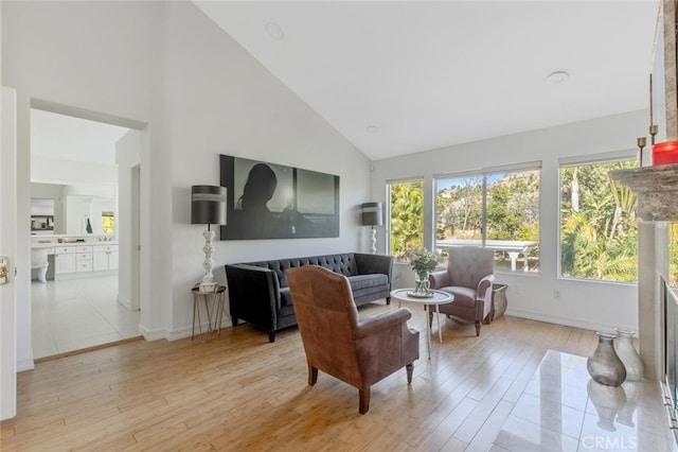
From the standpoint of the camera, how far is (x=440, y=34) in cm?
310

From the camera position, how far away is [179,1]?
349cm

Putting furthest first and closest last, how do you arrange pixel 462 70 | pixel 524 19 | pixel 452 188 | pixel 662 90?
pixel 452 188 > pixel 462 70 > pixel 524 19 > pixel 662 90

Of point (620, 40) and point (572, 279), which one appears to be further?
point (572, 279)

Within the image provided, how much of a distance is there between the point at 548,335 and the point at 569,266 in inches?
41.4

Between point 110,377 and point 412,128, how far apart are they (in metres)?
4.72

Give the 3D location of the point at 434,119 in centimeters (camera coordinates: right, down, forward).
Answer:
(139, -154, 448)

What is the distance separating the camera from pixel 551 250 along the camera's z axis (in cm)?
413

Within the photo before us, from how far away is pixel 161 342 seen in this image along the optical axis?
135 inches

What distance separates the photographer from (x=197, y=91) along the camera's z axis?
3682 mm

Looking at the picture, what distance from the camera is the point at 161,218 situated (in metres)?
3.50

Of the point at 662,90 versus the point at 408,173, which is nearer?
the point at 662,90

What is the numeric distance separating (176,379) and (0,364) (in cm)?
109

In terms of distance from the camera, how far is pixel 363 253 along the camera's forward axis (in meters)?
5.87

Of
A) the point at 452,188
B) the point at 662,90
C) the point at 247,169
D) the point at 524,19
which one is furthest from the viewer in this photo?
the point at 452,188

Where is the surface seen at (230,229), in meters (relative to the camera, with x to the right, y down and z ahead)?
(-1.40, 0.05, 3.98)

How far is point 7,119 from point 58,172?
6644 mm

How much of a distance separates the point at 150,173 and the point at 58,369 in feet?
6.70

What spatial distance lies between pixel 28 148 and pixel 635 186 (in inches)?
175

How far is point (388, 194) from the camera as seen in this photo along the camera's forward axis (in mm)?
6059

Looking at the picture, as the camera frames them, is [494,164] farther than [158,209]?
Yes

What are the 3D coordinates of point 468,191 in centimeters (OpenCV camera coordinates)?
(210, -56, 499)

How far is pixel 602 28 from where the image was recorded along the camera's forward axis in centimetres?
268
